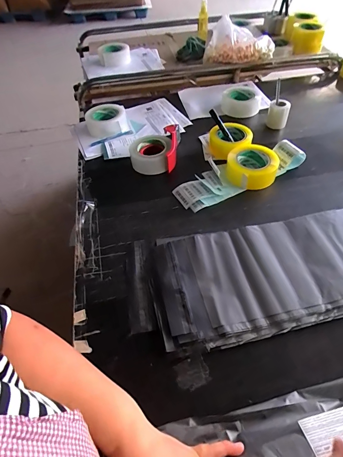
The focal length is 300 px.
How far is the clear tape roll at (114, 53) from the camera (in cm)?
108.1
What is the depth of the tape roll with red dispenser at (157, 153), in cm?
81.2
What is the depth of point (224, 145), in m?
0.801
